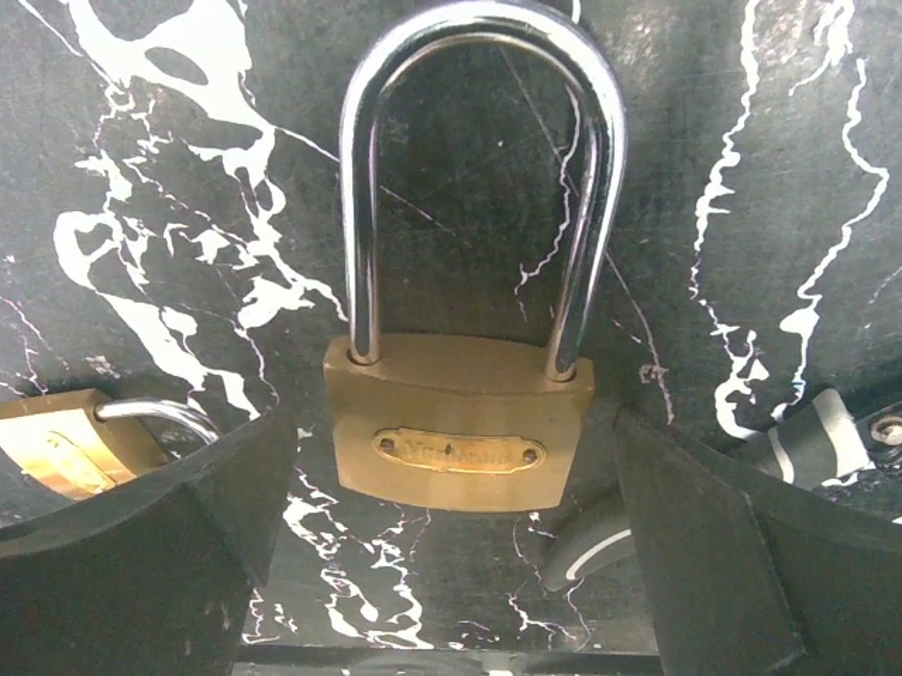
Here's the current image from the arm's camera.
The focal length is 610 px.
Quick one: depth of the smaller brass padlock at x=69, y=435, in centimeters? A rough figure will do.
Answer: 15 centimetres
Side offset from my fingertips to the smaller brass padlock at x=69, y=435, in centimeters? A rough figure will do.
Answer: 10 centimetres left
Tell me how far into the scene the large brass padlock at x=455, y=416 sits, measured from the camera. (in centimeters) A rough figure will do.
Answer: 13 centimetres
